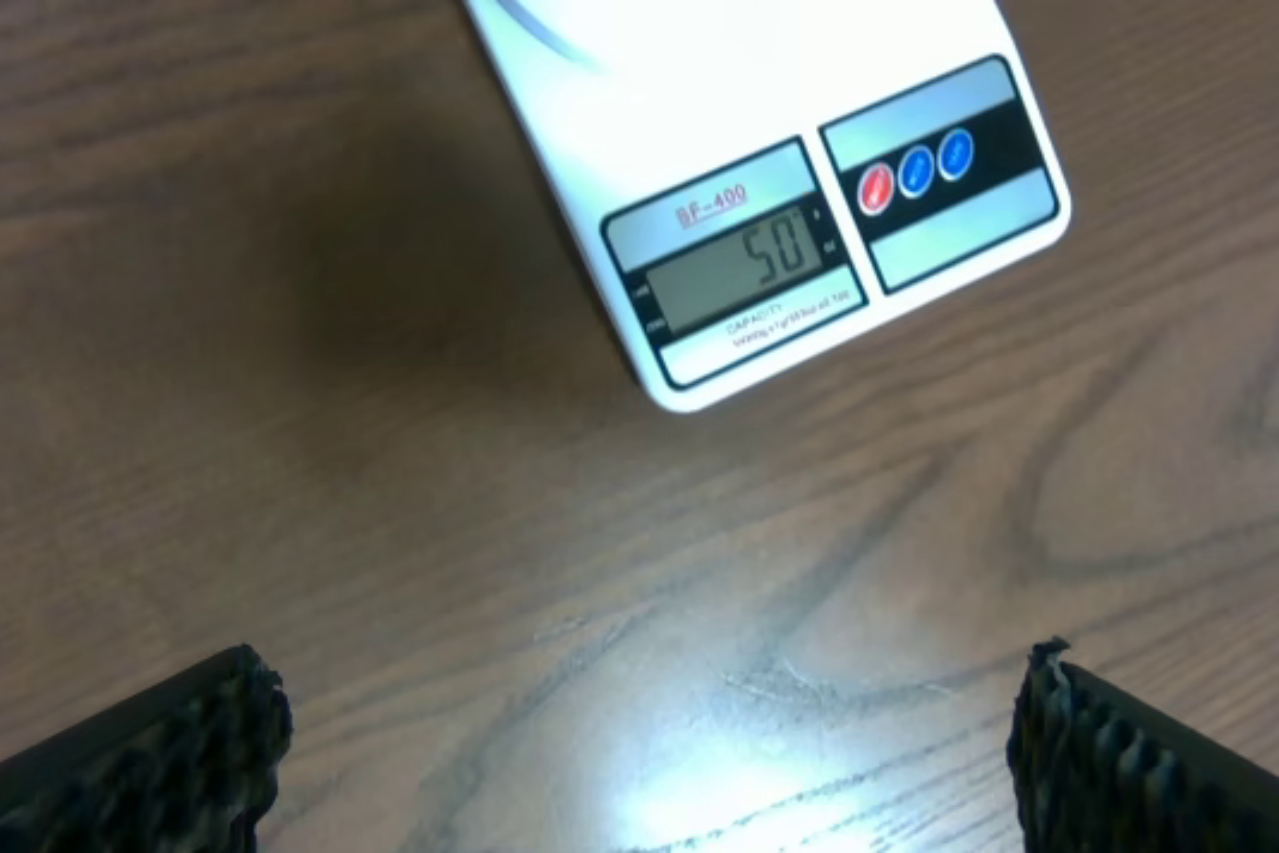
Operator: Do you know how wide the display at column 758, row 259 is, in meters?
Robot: 0.020 m
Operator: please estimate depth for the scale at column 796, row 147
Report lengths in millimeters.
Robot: 232 mm
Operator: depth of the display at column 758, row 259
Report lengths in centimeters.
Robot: 23.1 cm
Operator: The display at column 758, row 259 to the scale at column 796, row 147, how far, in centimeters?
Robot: 3.6 cm
